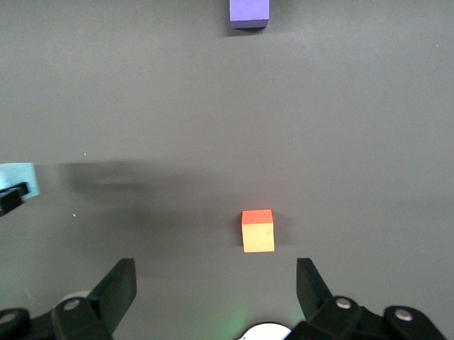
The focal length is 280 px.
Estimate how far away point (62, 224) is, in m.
0.630
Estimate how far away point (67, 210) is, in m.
0.619
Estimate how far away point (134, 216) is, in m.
0.611
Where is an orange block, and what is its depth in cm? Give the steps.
Location: (257, 230)
Edges: (256, 210), (258, 252)
Apparent size = sqrt((258 - 256)^2 + (252 - 210)^2) = 42 px
True size ≈ 8.4 cm
Distance = focal length * true size / apparent size = 280 * 8.4 / 42 = 56.0 cm
